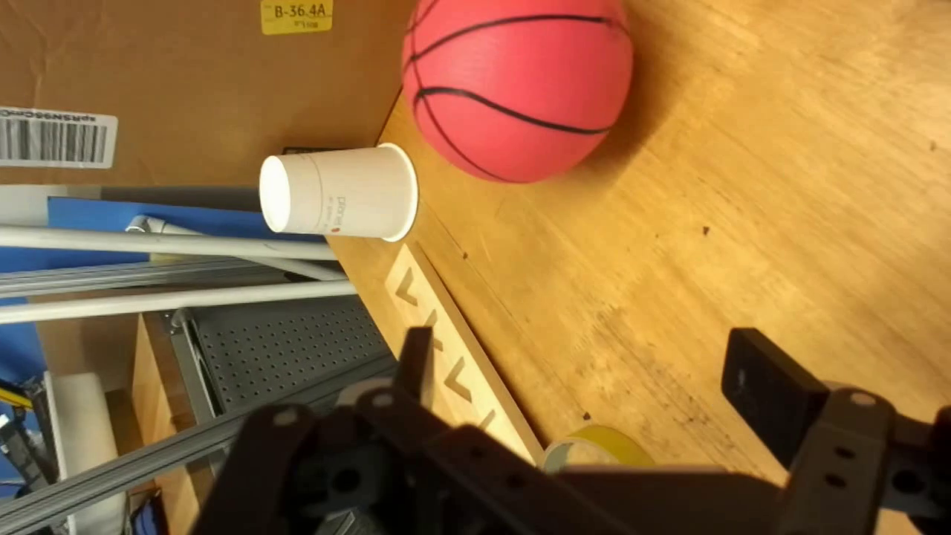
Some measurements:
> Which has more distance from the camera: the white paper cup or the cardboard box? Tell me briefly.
Probably the white paper cup.
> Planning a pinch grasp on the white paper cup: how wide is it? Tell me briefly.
About 6.8 centimeters across.
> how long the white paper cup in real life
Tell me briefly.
Looks like 12.7 centimeters.
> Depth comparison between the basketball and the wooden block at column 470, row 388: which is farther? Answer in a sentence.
The wooden block is the farther one.
